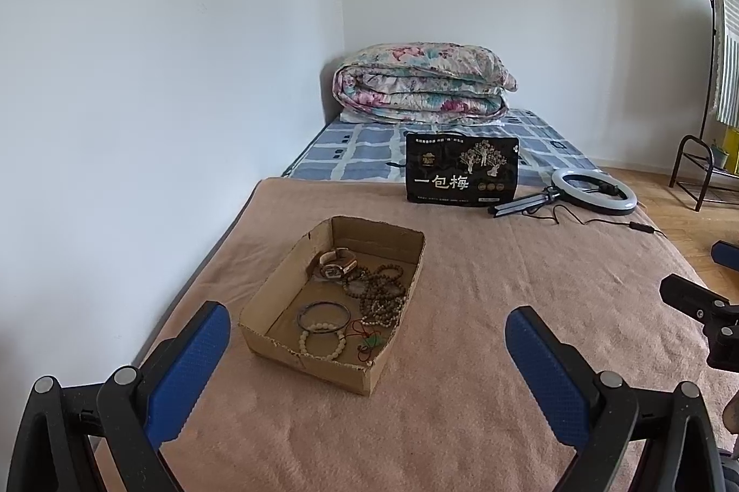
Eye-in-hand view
Width-wise, the black snack bag comes in at 14.5 centimeters.
Of the black snack bag and the shallow brown cardboard tray, nearest the camera position is the shallow brown cardboard tray.
Straight-line distance, the black snack bag at pixel (449, 168) to the shallow brown cardboard tray at pixel (268, 320): 45.4 centimeters.
